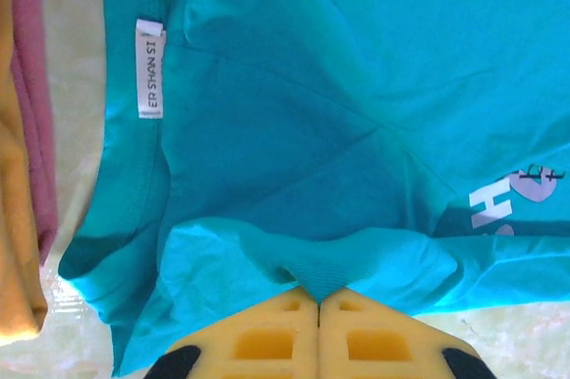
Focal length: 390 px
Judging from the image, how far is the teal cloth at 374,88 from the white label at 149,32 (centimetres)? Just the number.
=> 11.2
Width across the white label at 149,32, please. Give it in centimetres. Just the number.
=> 1.1
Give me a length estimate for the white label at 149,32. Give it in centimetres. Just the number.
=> 4.3
